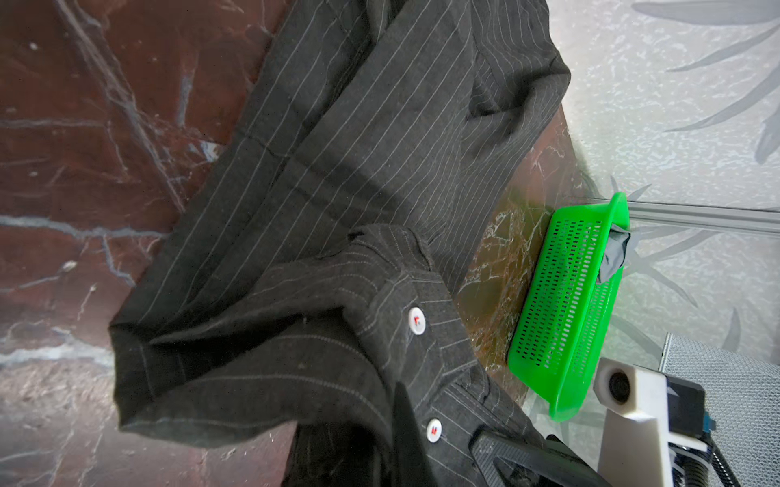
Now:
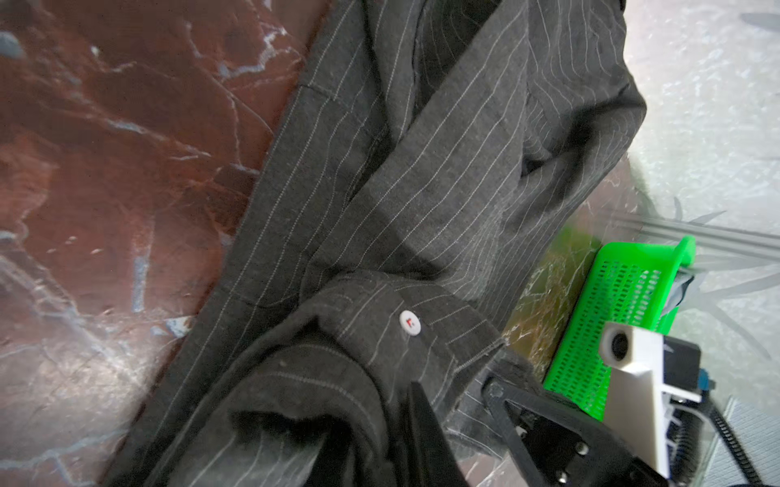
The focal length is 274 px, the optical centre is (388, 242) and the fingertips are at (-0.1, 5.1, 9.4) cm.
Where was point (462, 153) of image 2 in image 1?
[428, 52]
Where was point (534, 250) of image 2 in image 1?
[493, 189]
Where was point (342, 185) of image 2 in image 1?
[333, 78]
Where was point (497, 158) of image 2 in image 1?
[455, 61]
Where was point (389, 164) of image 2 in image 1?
[374, 55]
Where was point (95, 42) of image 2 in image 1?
out of view
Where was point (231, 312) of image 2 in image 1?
[247, 147]
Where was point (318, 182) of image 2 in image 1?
[314, 62]
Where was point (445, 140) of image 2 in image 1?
[415, 41]
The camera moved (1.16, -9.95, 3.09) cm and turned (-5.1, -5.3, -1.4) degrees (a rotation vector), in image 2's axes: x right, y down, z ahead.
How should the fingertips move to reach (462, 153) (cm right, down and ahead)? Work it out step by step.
In image 1: (428, 52)
Lens distortion: small
Corrected for the turn = (428, 52) rotated by (5.1, 5.3, 1.4) degrees = (464, 11)
Disparity in y = 11 - 153 = -142 px
Pixels from centre = 11 - 242 = -231 px
Depth = (focal length * move down - pixels from centre * move ahead) / disparity = (274 * (-9.95) - (-231) * 3.09) / (-142) = (-2726.3 - (-713.79)) / (-142) = -2012.51 / (-142) = 14.2 cm
Right of the camera ~ 3.8 cm
Down from the camera ~ -4.3 cm
Offset = (right, down, depth) - fingertips = (3.8, -4.3, 14.2) - (-0.1, 5.1, 9.4) = (3.9, -9.4, 4.8) cm
Is that point where the fingertips would close? no
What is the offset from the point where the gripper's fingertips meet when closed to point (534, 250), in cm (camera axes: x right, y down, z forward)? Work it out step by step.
In image 1: (493, 189)
Lens distortion: small
Corrected for the turn = (493, 189) rotated by (5.1, 5.3, 1.4) degrees = (528, 163)
Disparity in y = 163 - 250 = -87 px
Pixels from centre = 163 - 242 = -79 px
Depth = (focal length * move down - pixels from centre * move ahead) / disparity = (274 * (-9.95) - (-79) * 3.09) / (-87) = (-2726.3 - (-244.11)) / (-87) = -2482.19 / (-87) = 28.5 cm
Right of the camera = (x - centre x) * depth / focal length = (534 - 388) * 28.5 / 274 = 15.2 cm
Down from the camera = (y - centre y) * depth / focal length = (250 - 242) * 28.5 / 274 = 0.8 cm
Offset = (right, down, depth) - fingertips = (15.2, 0.8, 28.5) - (-0.1, 5.1, 9.4) = (15.3, -4.3, 19.1) cm
Is that point where the fingertips would close? no
